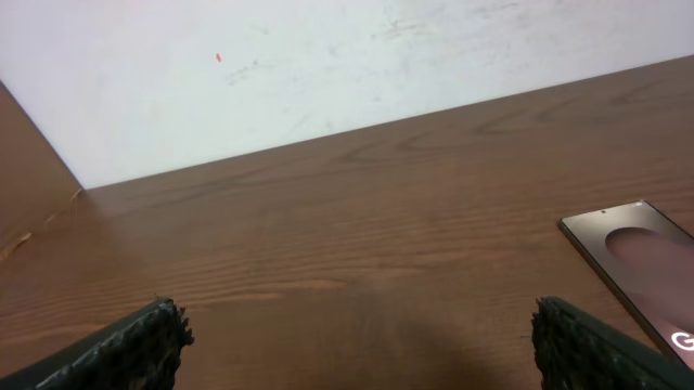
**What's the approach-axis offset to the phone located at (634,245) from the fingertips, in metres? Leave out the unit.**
0.162

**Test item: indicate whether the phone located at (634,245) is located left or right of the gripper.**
right

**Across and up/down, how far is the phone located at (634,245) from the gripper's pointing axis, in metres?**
0.228 right, 0.086 down

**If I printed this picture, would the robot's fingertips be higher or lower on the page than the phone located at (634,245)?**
lower

